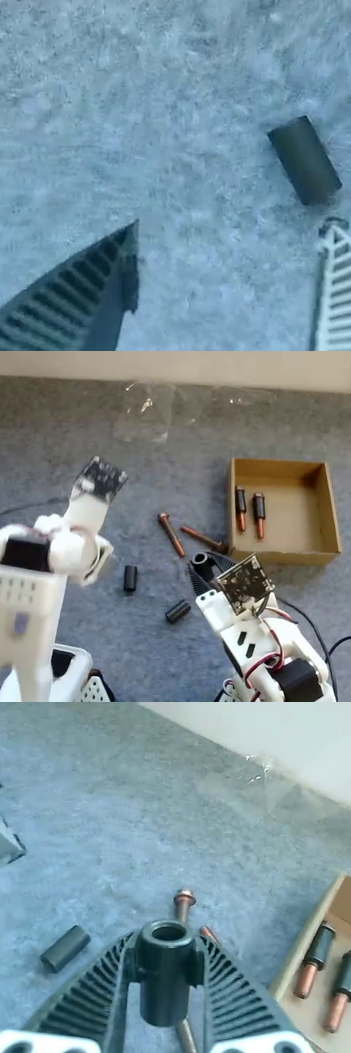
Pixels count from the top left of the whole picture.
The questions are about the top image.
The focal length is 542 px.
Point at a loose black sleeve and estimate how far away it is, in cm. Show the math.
Location: (303, 161)
Edges: (286, 173), (326, 152)
Apparent span = sqrt((326 - 286)**2 + (173 - 152)**2) = 45 px
True span ~ 1.8 cm
Distance = focal length * true span / apparent span = 542 * 1.8 / 45 = 21.7 cm
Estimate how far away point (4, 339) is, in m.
0.087
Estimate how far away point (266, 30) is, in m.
0.233
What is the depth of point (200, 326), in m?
0.241
